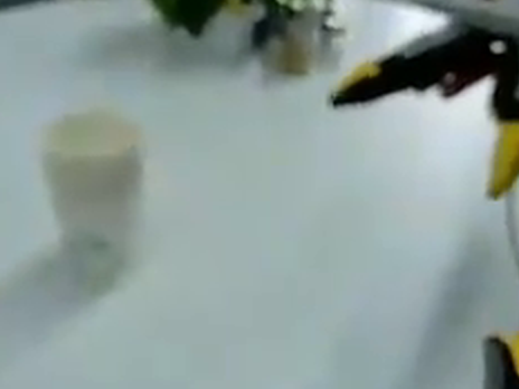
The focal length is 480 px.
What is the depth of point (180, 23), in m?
0.786
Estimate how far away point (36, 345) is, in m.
0.285
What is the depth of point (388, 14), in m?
1.535
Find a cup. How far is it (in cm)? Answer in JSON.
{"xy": [92, 153], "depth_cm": 32.8}
